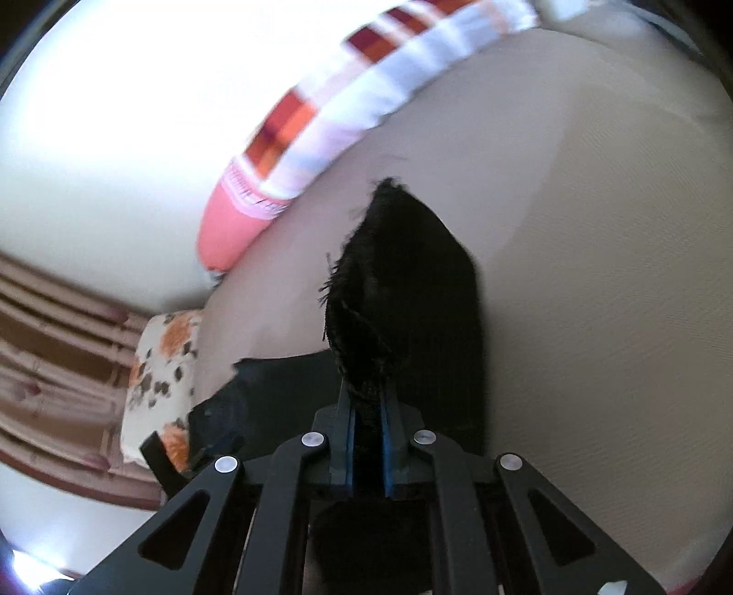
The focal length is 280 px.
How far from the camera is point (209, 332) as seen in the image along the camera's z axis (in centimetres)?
73.4

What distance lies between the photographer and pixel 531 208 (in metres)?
0.181

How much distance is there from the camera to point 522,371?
160 mm

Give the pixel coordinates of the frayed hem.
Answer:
[367, 298]

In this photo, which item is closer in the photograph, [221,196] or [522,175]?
[522,175]

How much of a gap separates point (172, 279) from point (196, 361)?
349 mm

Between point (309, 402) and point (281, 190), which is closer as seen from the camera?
point (309, 402)

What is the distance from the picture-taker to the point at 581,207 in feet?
0.490

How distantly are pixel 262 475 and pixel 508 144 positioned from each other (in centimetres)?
29.6

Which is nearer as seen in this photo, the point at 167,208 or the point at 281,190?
the point at 281,190

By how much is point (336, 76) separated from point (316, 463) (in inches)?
16.82

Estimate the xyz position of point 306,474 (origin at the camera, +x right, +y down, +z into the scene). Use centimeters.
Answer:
(-1.5, 4.4, 6.5)

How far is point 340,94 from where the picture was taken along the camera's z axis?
1.007 feet

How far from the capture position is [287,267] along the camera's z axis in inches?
17.76

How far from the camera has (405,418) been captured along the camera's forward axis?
87 mm

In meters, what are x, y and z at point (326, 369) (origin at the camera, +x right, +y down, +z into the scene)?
(-0.041, 0.064, 0.300)

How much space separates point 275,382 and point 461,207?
0.318m

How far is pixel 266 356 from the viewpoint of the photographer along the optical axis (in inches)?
16.60
